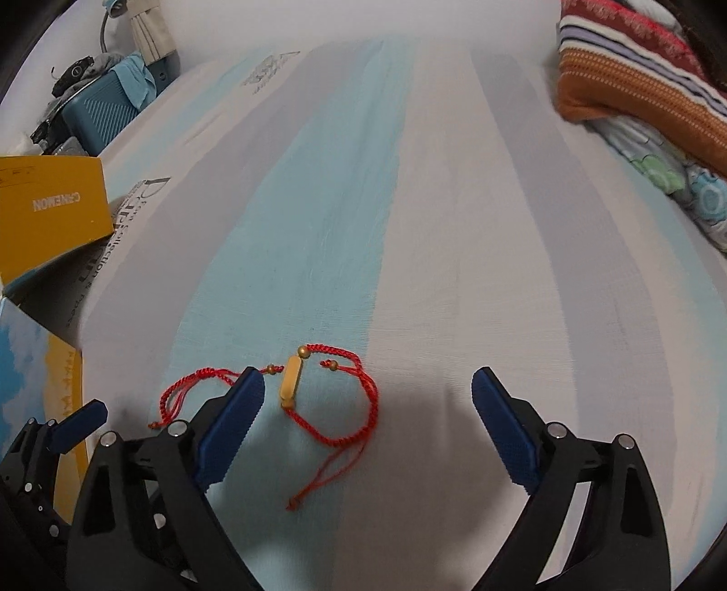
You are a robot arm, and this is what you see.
> Compute the depth of pixel 413,154 in camera coordinates.
roughly 29.3 centimeters
> Less than 6 centimeters from the camera: is that where pixel 272,517 is? (yes/no)
no
> Is the distance from the camera to pixel 178,164 smaller than the distance from the camera to pixel 251,241? (yes/no)
no
> Estimate the distance from the camera to pixel 485,435.
roughly 14.0 centimeters
> How far off is pixel 576,208 from pixel 160,222?
roughly 48.6 centimeters
> how far between pixel 413,154 and pixel 178,164
roughly 34.9 centimeters
> Work out how far pixel 576,208 is from the camera's viewpoint.
roughly 25.2 centimeters
> Camera-to-pixel 160,222 range?
roughly 25.0 centimeters
